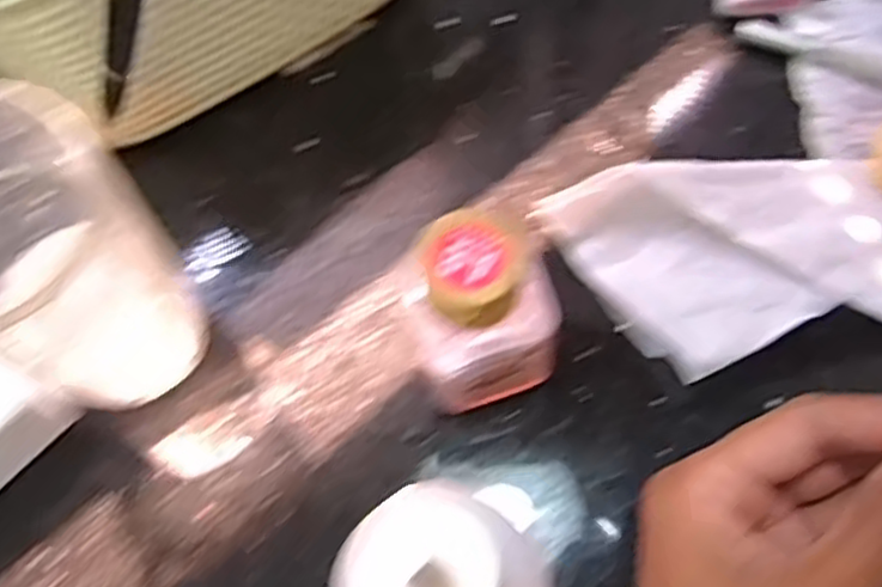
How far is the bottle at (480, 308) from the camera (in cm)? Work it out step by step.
Edge pixels: (446, 213), (513, 395)
Real size: about 5.9 cm
Apparent size = sqrt((513 - 446)^2 + (395 - 213)^2) = 194 px
Focal length: about 810 px
Depth = focal length * real size / apparent size = 810 * 5.9 / 194 = 24.6 cm
